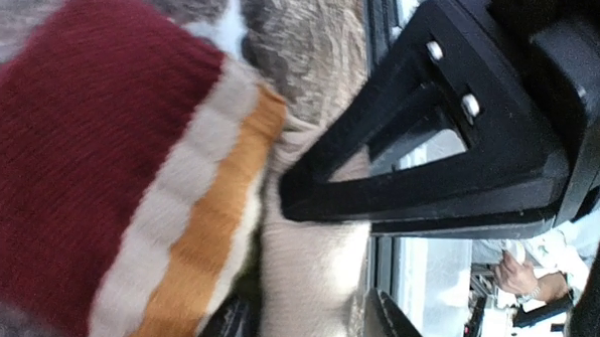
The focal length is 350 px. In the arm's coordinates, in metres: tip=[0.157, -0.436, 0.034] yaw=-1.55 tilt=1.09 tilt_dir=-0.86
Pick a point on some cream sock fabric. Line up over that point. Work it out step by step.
Cream sock fabric: pixel (311, 261)
Where the gripper would land: (306, 305)
Error right in the picture ≈ 0.000 m
Error up in the picture ≈ 0.013 m
Picture right, in the arm's axes = (cos(yaw), sin(yaw)) = (cos(-1.55), sin(-1.55)) = (0.021, -1.000)
Picture up, in the arm's axes = (-sin(yaw), cos(yaw)) = (1.000, 0.021)
Move = error right * picture right + error up * picture up = 0.000 * (0.021, -1.000) + 0.013 * (1.000, 0.021) = (0.013, 0.000) m
Target = tip + move = (0.157, -0.436) + (0.013, 0.000) = (0.170, -0.436) m
Distance to move = sqrt(0.013^2 + 0.000^2) = 0.013 m
Lined up before moving (within 0.02 m)? 0.013 < 0.02, so yes
